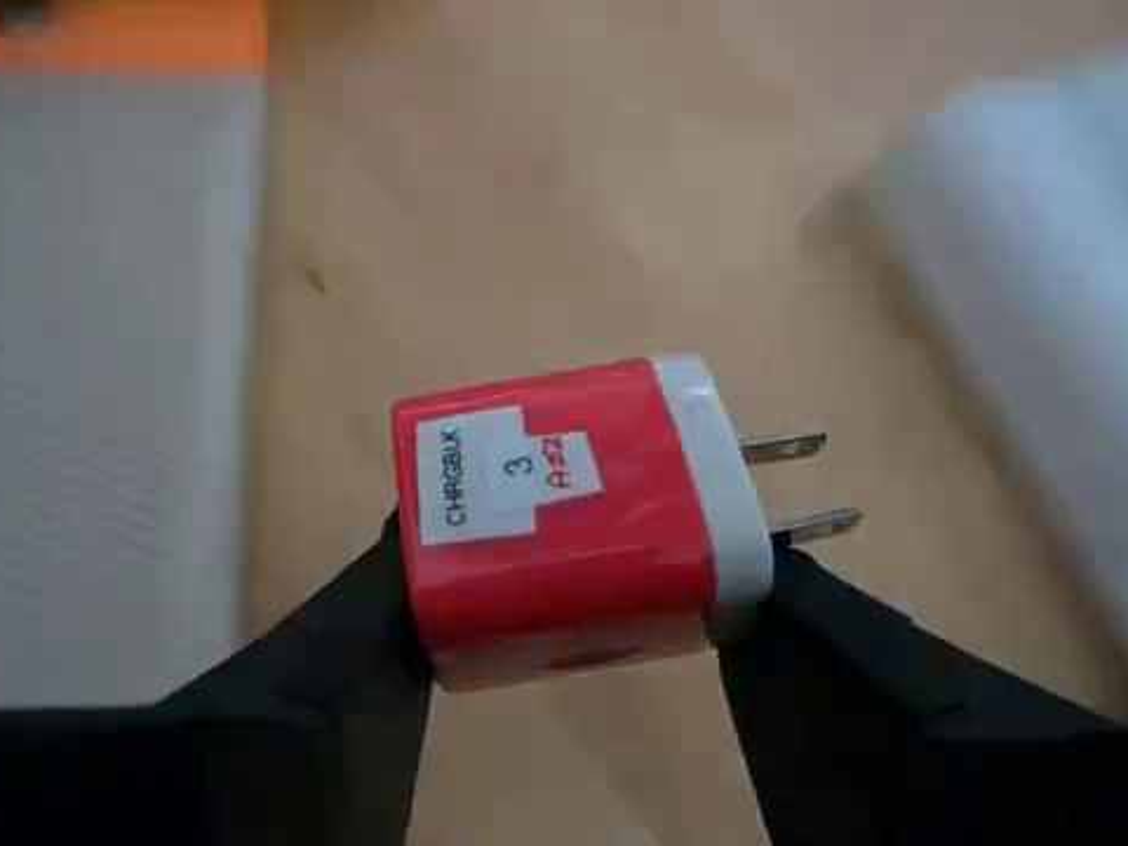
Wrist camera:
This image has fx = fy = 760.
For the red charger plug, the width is 3.7 cm.
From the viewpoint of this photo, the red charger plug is 8.0 cm away.
